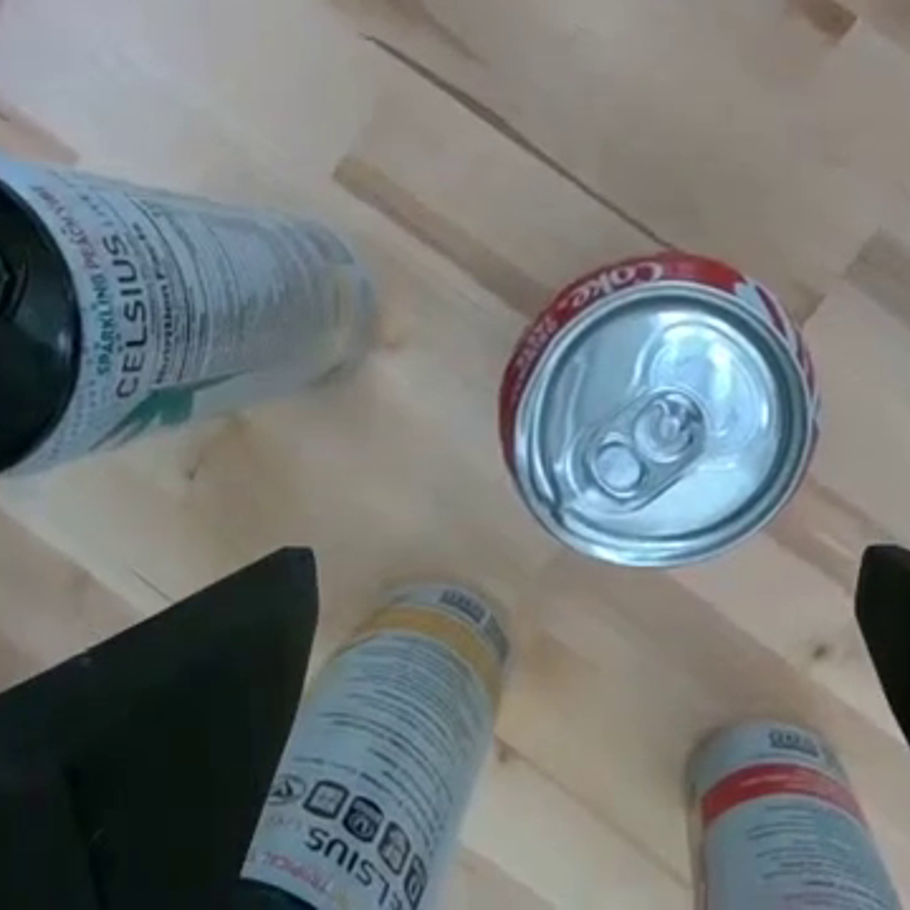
How wide does the canned beverage at pixel (661, 403) measure? I need it in centimeters. A rough figure will do.
6 centimeters
depth from camera for the canned beverage at pixel (661, 403)
I need it in centimeters. A rough figure will do.
15 centimeters
What is the Euclidean distance between the Arctic Vibe can at pixel (782, 848) and the canned beverage at pixel (661, 403)? I need it in centimeters. A rough figure will do.
15 centimeters
